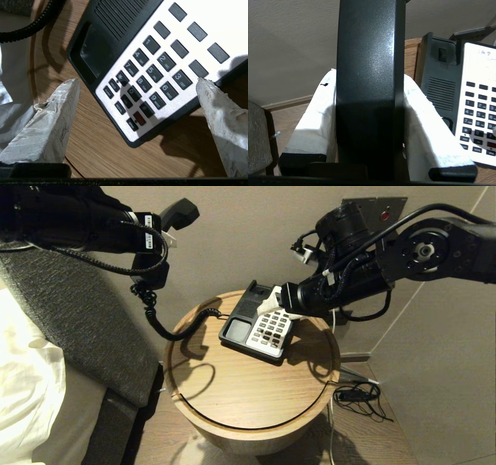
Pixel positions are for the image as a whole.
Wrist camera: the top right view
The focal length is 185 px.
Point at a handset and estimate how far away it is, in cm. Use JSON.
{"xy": [370, 52], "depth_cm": 8.7}
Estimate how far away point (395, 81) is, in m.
0.08
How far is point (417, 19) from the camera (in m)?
0.48
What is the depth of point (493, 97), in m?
0.31
